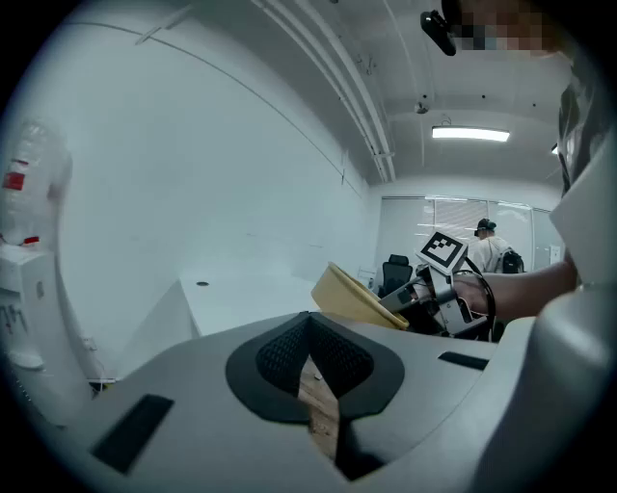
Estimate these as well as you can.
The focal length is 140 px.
Range to the surface at 362,202?
(A) 308 centimetres
(B) 156 centimetres
-> A
Which is the more distant of the surface at 340,225 and the surface at 218,328?
(A) the surface at 218,328
(B) the surface at 340,225
-> B
I need to know: is the surface at 404,159 over 500 centimetres from the camera?
(A) Yes
(B) No
-> B
distance from camera to the surface at 322,360?
(A) 9 centimetres
(B) 4 centimetres
-> A
In this picture, how far from the camera is the surface at 215,298?
(A) 58 centimetres
(B) 29 centimetres
-> A
